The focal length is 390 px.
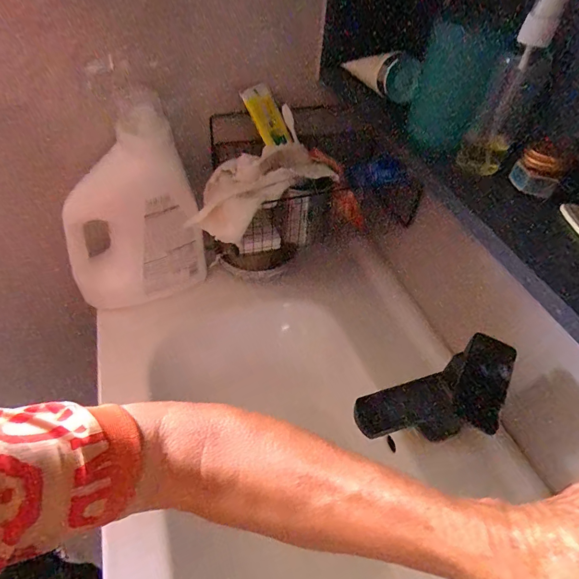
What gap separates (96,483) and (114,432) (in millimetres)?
27

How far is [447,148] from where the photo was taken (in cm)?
51.9

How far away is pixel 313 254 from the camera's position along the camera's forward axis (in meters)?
0.605

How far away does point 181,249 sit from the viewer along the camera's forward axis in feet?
1.876

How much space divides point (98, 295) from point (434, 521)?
551 millimetres

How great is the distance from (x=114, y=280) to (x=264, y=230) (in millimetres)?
247

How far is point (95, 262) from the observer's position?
1.806ft

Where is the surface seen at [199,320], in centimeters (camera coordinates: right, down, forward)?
(-15.1, 5.2, 64.5)

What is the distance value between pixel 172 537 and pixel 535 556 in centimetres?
41.1

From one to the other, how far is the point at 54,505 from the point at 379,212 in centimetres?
50.1

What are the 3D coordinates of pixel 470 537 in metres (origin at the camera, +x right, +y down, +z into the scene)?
(0.072, 0.098, 0.154)

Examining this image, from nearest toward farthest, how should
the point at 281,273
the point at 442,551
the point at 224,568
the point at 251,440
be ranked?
the point at 442,551, the point at 251,440, the point at 224,568, the point at 281,273

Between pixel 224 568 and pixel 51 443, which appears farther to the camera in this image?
pixel 224 568

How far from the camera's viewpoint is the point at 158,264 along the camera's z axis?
0.578 m

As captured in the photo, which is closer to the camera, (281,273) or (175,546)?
(175,546)

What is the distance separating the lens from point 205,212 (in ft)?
1.576

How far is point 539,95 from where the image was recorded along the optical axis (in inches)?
12.19

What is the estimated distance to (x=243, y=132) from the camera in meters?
0.592

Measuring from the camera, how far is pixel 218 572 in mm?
433

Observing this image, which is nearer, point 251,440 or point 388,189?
point 251,440

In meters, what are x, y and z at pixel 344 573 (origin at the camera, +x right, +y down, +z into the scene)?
(0.061, 0.312, 0.426)

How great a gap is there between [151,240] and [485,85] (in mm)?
474

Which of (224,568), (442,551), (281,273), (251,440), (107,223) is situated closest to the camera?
(442,551)
